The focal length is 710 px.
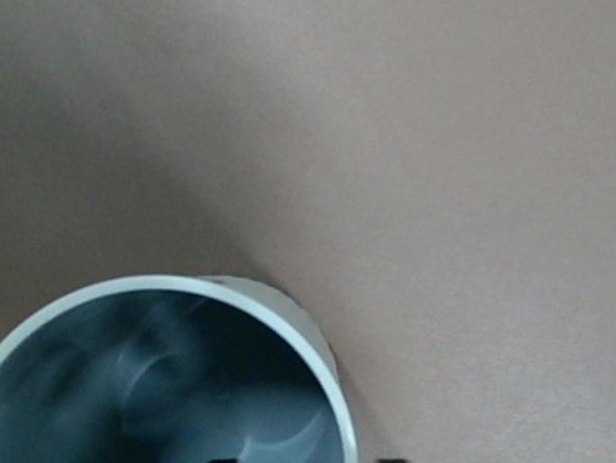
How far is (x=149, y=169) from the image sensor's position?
0.231m

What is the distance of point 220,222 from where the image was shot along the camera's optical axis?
231 millimetres

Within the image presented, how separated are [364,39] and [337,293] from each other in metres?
0.084

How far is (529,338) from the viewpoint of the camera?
0.230 m

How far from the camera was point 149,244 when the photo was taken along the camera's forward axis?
0.231m

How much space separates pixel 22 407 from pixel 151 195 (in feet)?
0.286

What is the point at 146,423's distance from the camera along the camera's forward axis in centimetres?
22.3

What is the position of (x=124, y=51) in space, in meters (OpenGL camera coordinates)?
(-0.059, 0.058, -0.233)

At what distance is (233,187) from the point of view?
231 mm

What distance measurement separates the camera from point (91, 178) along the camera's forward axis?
0.760 feet

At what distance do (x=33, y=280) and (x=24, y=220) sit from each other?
2.0cm

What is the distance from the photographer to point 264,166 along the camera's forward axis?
0.231 metres

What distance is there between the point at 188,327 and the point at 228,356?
0.015 metres

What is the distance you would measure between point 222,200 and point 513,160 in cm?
9.7

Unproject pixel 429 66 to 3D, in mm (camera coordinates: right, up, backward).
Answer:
(40, 54, -230)

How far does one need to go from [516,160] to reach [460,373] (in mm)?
73

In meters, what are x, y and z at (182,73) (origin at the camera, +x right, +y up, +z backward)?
(-0.040, 0.051, -0.232)

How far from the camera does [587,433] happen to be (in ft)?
0.749
